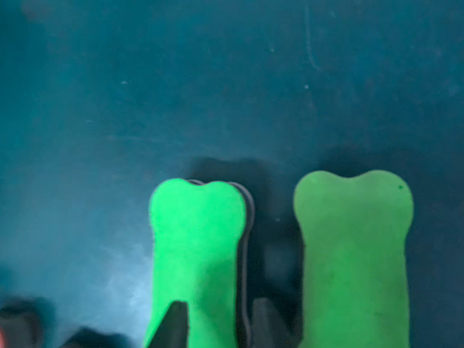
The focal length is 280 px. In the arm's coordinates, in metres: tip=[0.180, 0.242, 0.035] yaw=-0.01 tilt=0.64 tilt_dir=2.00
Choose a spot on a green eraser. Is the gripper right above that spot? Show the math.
Green eraser: pixel (194, 246)
Where the gripper would land: (223, 324)
Offset right in the picture ≈ -0.010 m
Offset up in the picture ≈ 0.025 m
Picture right, in the arm's axes = (cos(yaw), sin(yaw)) = (cos(-0.01), sin(-0.01)) = (1.000, -0.010)
Picture up, in the arm's axes = (-sin(yaw), cos(yaw)) = (0.010, 1.000)
Move = offset right × picture right + offset up × picture up = -0.010 × (1.000, -0.010) + 0.025 × (0.010, 1.000) = (-0.010, 0.025) m
New position = tip + move = (0.180, 0.242) + (-0.010, 0.025) = (0.170, 0.267) m
Distance to move = √((-0.010)² + 0.025²) = 0.027 m
Lined up (within 0.02 m)? 0.027 ≥ 0.02, so no
